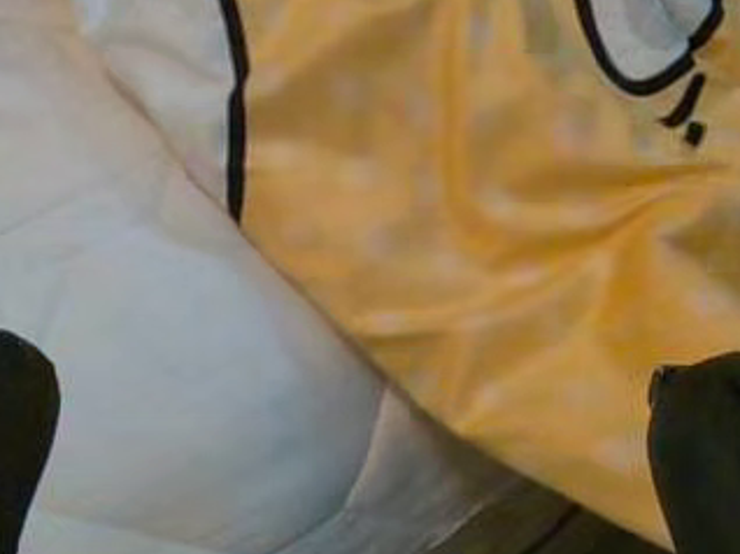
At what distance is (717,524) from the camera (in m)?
0.088

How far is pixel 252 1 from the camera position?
1.090 feet

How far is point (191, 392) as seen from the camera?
31.4 centimetres

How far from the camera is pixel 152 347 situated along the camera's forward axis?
1.041ft

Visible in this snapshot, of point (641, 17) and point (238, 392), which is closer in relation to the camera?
point (238, 392)

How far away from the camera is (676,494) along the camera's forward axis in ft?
0.319

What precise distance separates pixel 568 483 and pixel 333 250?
0.337 feet

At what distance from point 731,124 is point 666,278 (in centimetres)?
9.3

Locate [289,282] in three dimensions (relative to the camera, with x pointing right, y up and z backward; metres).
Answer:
(-0.028, -0.002, -0.333)

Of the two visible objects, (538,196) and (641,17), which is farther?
(641,17)

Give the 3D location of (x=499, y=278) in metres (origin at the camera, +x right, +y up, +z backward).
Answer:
(0.041, -0.001, -0.320)

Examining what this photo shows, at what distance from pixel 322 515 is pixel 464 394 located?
6.7 cm

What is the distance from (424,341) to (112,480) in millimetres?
110

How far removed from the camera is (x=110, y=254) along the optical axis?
0.331 metres

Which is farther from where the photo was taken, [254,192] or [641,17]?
[641,17]

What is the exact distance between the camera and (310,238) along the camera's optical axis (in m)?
0.315

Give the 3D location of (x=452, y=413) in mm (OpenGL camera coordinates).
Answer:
(26, -44, -312)

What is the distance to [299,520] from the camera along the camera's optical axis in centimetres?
32.2

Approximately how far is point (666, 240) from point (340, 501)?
138 millimetres

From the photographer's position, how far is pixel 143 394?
311 millimetres

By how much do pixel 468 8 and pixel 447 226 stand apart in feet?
0.246
